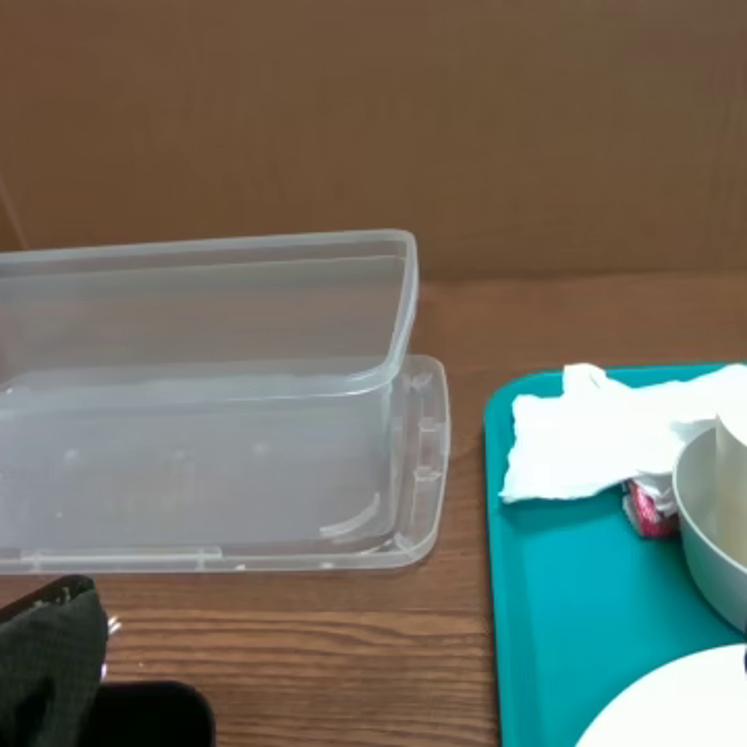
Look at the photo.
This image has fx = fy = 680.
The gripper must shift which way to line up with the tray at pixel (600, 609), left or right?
right
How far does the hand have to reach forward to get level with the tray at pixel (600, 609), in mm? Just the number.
145
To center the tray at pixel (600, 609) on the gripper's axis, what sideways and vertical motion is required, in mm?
right: 73; down: 146
